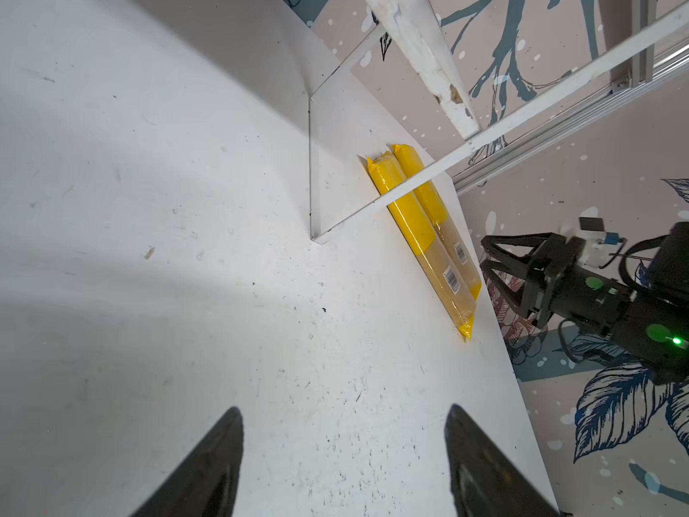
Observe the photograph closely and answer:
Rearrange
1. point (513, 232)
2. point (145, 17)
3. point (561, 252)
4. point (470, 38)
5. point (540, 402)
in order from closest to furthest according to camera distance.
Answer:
point (145, 17) → point (561, 252) → point (470, 38) → point (540, 402) → point (513, 232)

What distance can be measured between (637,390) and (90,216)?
2.627 ft

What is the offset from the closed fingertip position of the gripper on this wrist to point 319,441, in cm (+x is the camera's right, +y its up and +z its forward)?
(-1.6, -7.2, 11.3)

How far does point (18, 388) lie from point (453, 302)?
0.448 meters

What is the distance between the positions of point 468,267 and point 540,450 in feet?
1.308

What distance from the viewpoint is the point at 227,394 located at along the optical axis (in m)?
0.173

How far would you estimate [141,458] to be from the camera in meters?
0.135

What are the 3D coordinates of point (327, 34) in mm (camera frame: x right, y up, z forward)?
(-30, 366, 500)

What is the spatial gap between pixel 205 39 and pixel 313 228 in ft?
0.625

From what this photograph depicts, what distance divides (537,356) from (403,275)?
0.464 metres

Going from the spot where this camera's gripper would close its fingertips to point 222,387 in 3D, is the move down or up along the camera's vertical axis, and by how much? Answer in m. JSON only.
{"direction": "down", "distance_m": 0.022}

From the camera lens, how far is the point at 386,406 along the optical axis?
0.275 m

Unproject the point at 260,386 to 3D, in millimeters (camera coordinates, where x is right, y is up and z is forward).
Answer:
(-55, -77, 190)

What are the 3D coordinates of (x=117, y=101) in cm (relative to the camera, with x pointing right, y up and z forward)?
(-14.6, 9.4, 18.4)

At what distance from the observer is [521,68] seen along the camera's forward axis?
1.980 feet

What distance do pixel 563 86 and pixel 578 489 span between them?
710mm

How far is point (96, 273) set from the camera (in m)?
0.146

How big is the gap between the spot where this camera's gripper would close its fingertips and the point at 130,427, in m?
0.109

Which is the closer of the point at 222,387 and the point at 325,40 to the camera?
the point at 222,387

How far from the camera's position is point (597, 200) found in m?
0.630

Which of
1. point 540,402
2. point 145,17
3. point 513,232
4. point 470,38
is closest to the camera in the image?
point 145,17

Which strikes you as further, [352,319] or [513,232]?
[513,232]

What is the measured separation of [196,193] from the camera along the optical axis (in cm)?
20.3

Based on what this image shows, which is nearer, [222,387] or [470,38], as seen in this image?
[222,387]

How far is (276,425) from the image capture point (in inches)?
7.43

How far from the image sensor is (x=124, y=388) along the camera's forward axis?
13.9 centimetres

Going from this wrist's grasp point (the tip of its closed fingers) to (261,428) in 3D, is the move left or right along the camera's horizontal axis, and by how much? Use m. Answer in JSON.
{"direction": "left", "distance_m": 0.050}
